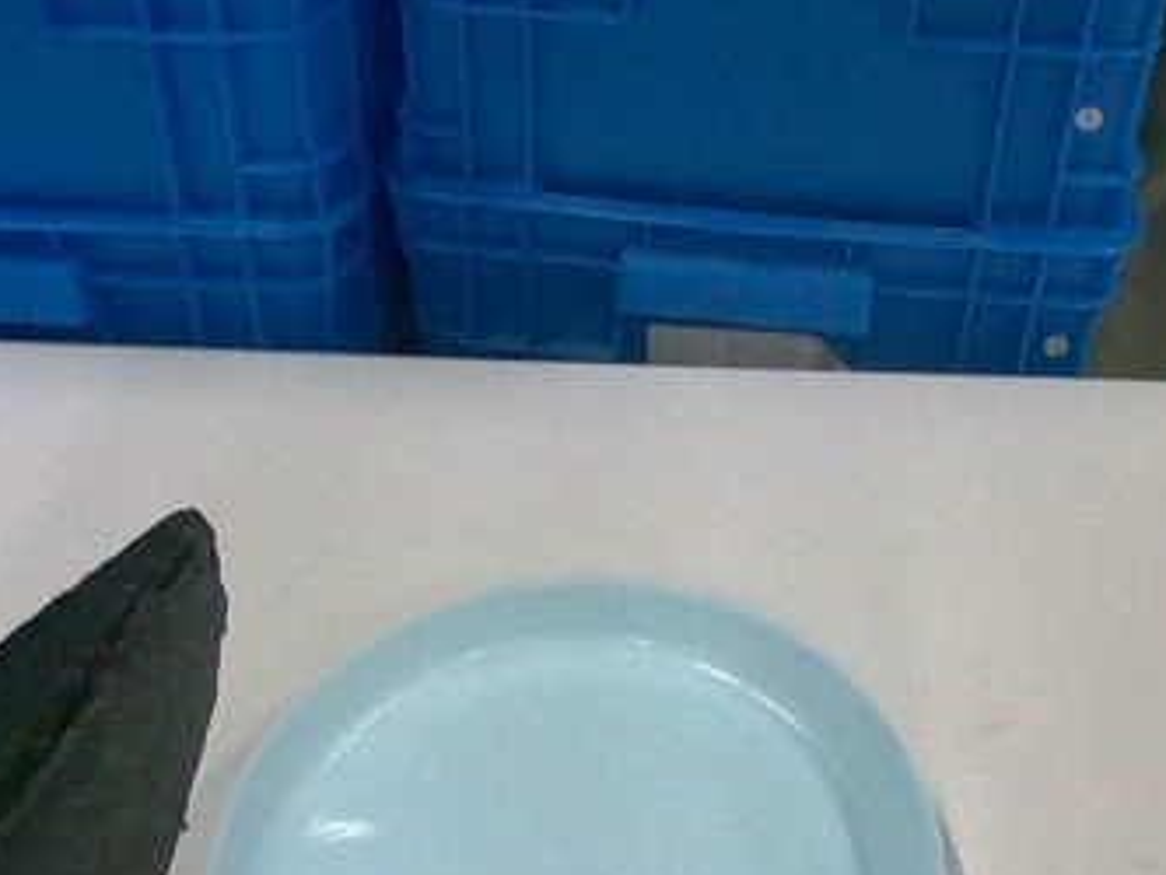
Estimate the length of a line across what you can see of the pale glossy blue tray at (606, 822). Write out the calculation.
True span ≈ 18.7 cm
Opposite edges: (225, 822), (936, 822)
Apparent span = 936 − 225 = 711 px
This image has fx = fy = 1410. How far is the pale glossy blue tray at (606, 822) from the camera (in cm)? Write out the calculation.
Distance = focal length × true span / apparent span = 1410 × 18.7 / 711 = 37.1 cm
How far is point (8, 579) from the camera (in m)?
0.453
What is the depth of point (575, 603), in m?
0.438
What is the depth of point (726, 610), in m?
0.426
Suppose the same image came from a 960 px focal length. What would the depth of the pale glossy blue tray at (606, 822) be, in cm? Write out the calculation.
Distance = focal length × true span / apparent span = 960 × 18.7 / 711 = 25.2 cm
